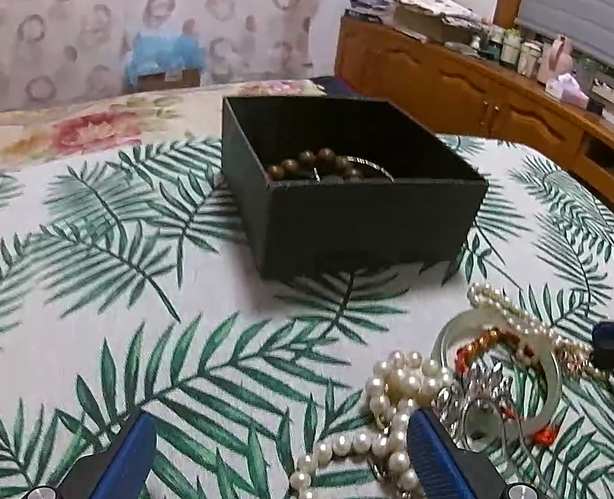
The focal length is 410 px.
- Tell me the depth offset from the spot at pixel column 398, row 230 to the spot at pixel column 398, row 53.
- Just about 1.565 m.
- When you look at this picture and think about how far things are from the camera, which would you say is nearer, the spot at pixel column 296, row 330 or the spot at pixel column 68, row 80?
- The spot at pixel column 296, row 330 is in front.
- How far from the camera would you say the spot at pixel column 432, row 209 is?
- Looks like 0.209 m.
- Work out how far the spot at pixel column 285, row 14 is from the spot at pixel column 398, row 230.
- Estimated: 2.120 m.
